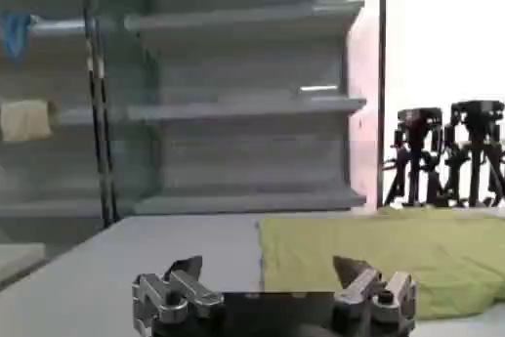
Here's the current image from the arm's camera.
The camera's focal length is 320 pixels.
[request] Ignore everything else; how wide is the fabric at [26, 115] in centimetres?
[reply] roughly 19 centimeters
